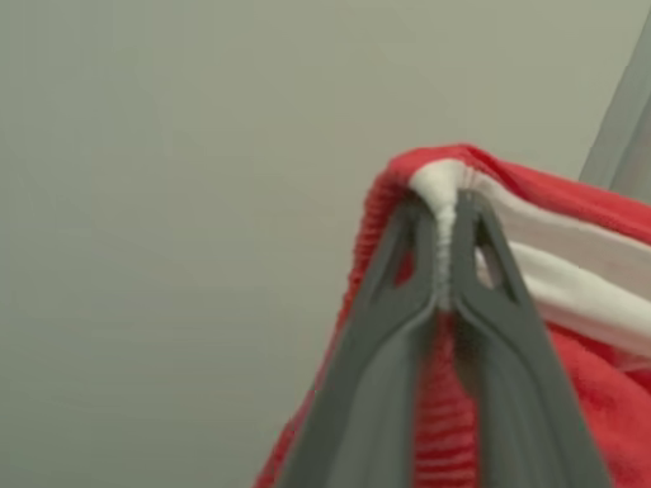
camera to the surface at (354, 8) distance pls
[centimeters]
It's roughly 34.8 cm from the lens.
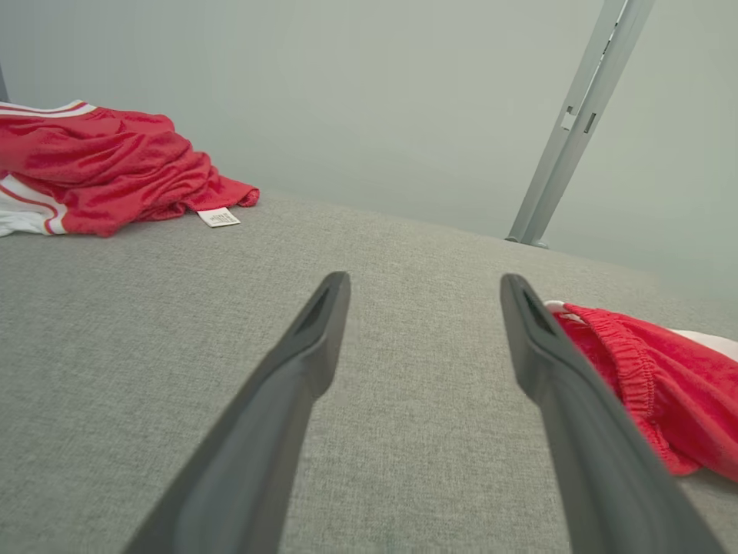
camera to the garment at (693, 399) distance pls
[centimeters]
It's roughly 20.1 cm from the lens.
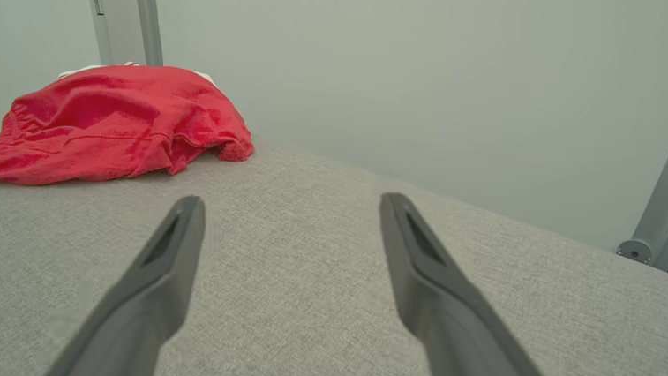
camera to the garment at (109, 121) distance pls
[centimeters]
It's roughly 39.1 cm from the lens.
